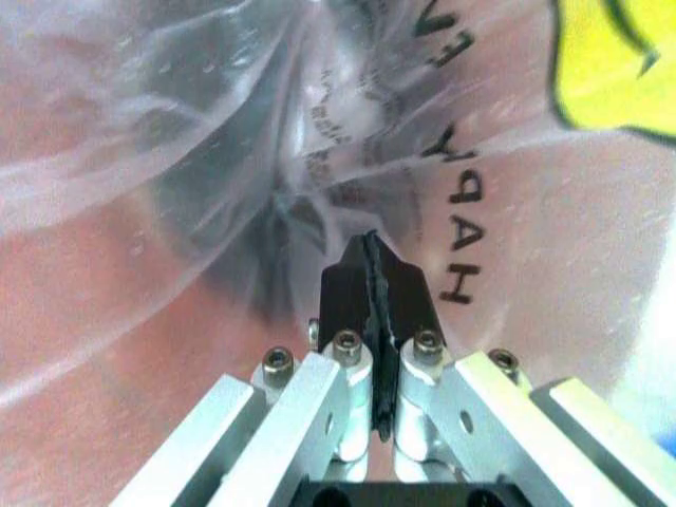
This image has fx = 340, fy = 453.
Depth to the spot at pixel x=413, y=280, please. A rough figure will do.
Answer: roughly 0.12 m
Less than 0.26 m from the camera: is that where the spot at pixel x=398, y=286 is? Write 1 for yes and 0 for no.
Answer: 1
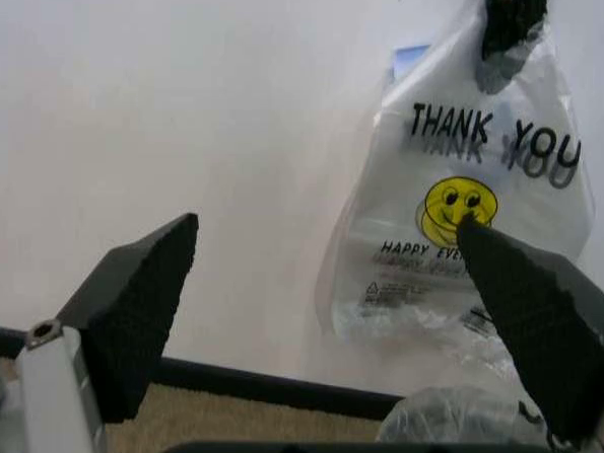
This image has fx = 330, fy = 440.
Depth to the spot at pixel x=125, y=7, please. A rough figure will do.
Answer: roughly 0.40 m
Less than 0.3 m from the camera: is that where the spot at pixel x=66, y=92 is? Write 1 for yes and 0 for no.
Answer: 0
